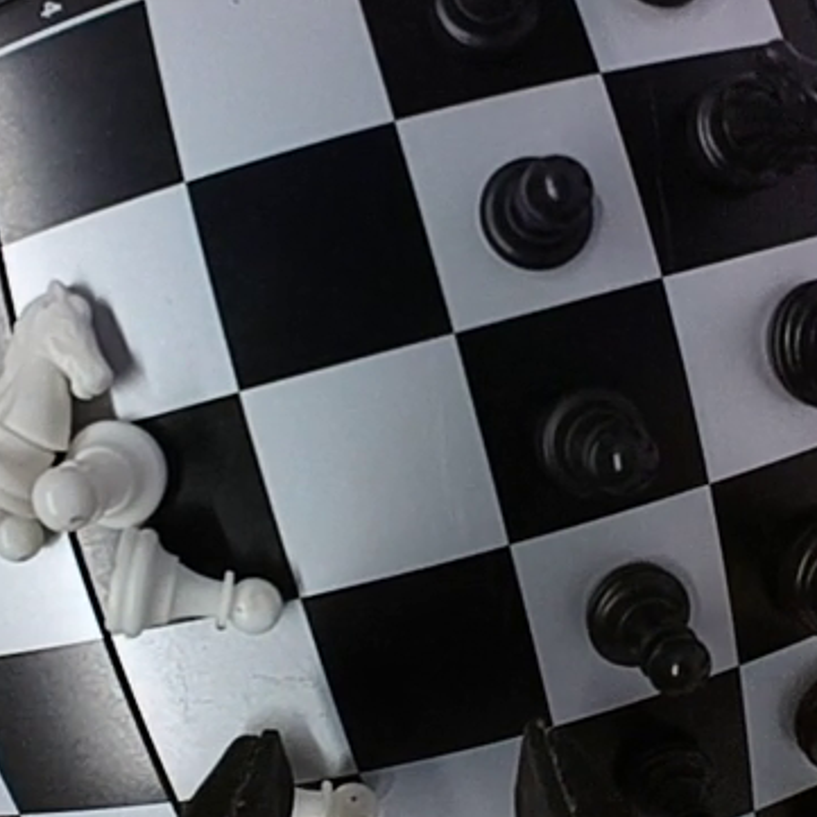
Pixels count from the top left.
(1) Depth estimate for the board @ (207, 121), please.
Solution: 0.106 meters
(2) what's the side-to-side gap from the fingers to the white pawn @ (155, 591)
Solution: 0.032 meters left
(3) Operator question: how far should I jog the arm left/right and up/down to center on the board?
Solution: 0.028 meters left, 0.075 meters up
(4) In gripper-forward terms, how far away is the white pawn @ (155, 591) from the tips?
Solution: 0.013 meters
